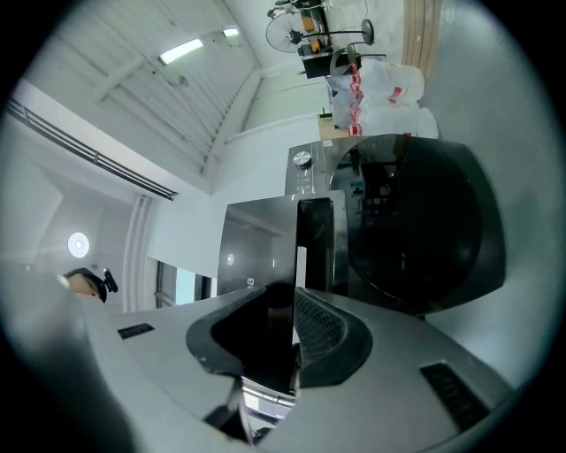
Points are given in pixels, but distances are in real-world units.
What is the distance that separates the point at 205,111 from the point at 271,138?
4.926 feet

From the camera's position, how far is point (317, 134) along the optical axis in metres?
1.53

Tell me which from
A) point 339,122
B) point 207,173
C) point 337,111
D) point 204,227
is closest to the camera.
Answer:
point 337,111

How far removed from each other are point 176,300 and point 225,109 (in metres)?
4.20

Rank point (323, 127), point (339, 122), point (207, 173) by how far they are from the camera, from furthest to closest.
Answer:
point (207, 173)
point (323, 127)
point (339, 122)

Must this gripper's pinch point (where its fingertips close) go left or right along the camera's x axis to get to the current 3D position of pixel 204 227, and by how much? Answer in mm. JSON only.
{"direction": "left", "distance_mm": 1095}

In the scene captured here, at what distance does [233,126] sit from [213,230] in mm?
2195

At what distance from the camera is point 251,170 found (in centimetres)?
171.8

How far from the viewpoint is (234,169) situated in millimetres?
1843

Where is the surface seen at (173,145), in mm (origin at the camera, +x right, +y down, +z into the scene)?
(-1547, -1110, 1423)

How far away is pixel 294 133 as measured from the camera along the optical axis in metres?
1.67

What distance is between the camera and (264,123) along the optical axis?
2.22 m

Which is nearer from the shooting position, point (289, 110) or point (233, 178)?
point (233, 178)

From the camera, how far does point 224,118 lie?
2.31m

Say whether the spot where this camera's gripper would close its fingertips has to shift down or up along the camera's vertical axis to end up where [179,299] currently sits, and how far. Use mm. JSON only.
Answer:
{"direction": "down", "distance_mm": 1416}

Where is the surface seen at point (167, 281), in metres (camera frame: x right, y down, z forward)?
(-2.516, 1.276, 2.248)

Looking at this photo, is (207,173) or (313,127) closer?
(313,127)

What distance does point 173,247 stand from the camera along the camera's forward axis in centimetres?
190.3

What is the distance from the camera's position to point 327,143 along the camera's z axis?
42.3cm

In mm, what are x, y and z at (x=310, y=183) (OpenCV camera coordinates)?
(87, -124, 400)

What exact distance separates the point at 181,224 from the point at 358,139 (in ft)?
8.36

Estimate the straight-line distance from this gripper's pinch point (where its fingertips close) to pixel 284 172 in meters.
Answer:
1.57

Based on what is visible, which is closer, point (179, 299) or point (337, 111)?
point (337, 111)

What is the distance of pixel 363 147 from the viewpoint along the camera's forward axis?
36.1 centimetres

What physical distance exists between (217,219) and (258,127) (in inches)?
63.79

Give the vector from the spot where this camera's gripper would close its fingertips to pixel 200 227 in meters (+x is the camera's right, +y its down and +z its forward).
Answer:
(-1.191, 0.010, 1.660)

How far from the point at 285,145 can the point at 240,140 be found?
941 mm
